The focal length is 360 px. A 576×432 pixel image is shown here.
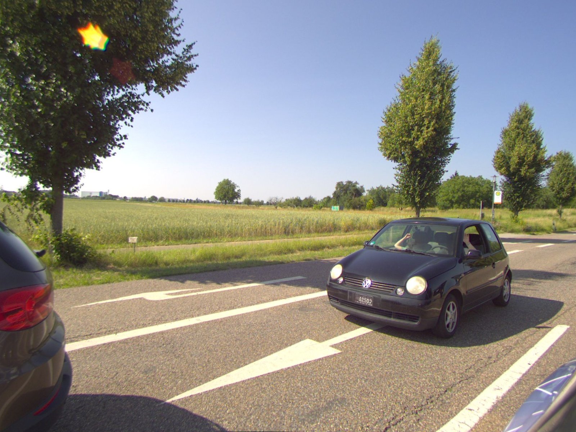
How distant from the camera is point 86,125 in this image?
28.6ft

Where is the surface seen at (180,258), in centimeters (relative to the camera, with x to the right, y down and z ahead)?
(-329, 125, 1073)

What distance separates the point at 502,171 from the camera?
113 ft

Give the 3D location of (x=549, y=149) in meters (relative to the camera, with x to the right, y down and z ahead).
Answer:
(23.14, -5.73, 33.68)

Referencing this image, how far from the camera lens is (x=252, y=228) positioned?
65.4ft

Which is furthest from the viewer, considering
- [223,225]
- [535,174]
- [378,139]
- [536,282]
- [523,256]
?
[535,174]

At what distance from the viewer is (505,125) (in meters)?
35.9

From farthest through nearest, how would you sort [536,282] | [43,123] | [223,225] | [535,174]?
[535,174], [223,225], [536,282], [43,123]

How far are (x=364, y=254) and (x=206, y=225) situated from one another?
13.9 metres

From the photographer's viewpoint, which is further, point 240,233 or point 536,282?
point 240,233

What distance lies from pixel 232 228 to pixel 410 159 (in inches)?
420

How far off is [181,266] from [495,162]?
123 ft

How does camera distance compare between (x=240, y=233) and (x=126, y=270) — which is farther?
(x=240, y=233)

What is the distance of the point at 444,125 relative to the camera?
20216mm

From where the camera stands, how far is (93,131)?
8.06m

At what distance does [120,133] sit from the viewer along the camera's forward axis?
397 inches

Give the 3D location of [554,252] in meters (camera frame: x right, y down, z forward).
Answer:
(10.46, 1.38, 14.97)

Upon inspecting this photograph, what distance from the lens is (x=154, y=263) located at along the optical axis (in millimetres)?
10058

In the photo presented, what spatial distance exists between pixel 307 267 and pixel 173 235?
8.89 metres

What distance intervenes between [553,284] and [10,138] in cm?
1223

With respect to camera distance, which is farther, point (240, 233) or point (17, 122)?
point (240, 233)

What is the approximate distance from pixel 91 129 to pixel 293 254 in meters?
7.92

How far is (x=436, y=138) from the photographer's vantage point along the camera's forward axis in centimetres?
2030
